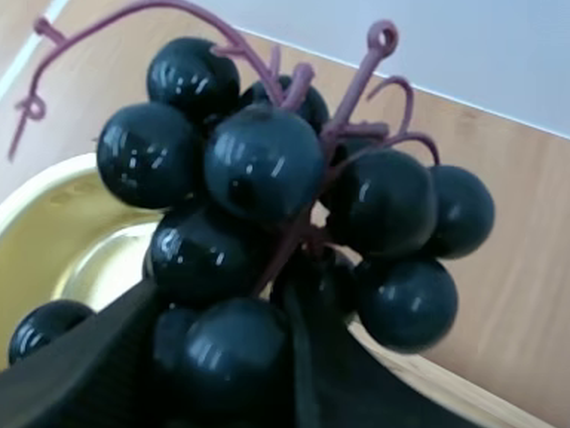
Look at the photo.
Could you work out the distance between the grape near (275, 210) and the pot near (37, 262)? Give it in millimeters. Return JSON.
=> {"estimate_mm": 281}
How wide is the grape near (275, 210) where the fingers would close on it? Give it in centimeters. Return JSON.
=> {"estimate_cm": 2.2}
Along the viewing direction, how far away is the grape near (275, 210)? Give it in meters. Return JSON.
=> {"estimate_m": 0.105}
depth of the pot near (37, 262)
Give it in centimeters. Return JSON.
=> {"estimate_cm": 33.8}
